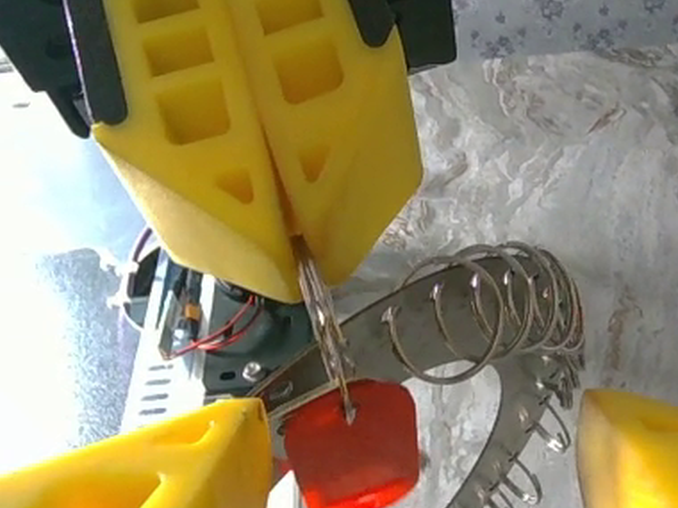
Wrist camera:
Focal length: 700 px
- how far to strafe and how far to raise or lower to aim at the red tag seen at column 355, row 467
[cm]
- 1.1 centimetres to the left, 2.6 centimetres down
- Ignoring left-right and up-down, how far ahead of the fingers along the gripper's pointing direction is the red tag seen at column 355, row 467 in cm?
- 1.6 centimetres
